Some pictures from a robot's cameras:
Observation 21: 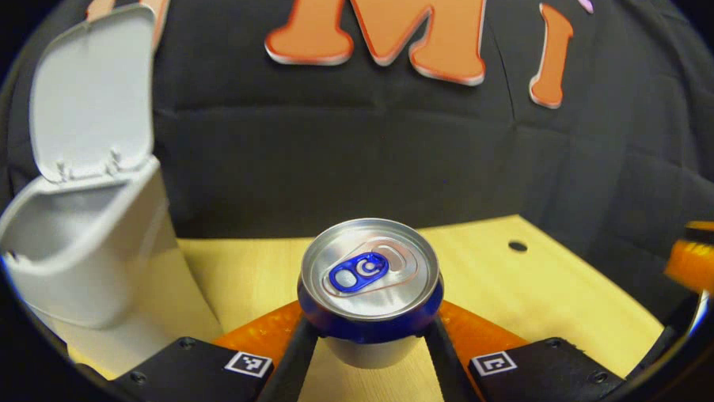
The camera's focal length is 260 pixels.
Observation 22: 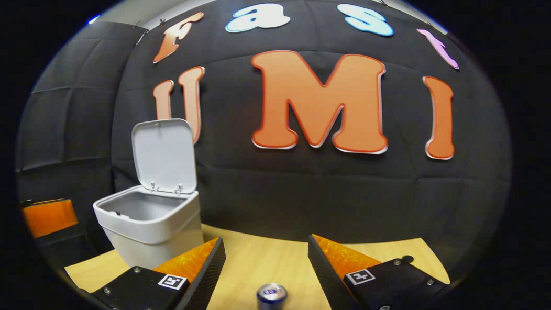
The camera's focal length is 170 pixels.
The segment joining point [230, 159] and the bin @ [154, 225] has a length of 14.1 inches.
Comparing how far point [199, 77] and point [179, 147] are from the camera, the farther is point [199, 77].
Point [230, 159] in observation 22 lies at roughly 21.1 inches from the camera.
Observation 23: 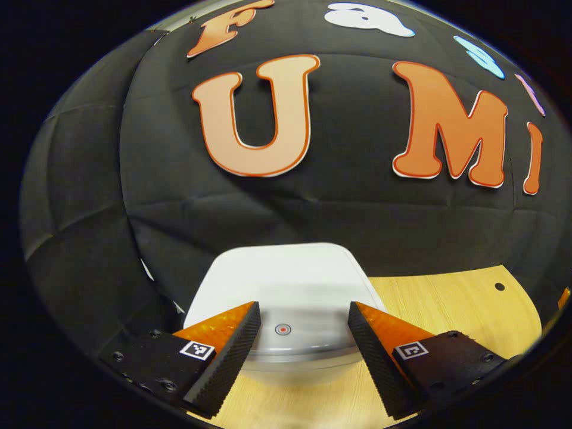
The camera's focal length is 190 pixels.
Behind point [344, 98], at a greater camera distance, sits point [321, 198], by 5.0 inches.
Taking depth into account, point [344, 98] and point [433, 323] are 27.9 inches apart.
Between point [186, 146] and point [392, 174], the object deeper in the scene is point [186, 146].
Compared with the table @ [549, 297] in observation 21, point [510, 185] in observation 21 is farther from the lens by 9.4 inches.
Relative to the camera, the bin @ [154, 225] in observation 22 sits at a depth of 8.0 inches.
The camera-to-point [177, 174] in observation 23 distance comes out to 17.9 inches.
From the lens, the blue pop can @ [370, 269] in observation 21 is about 3.8 inches away.
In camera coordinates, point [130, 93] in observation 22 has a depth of 18.9 inches.
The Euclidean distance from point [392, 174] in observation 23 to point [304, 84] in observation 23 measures 11.1 inches.
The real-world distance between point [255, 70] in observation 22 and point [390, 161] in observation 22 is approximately 20.5 inches.
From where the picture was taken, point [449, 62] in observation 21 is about 14.3 inches away.
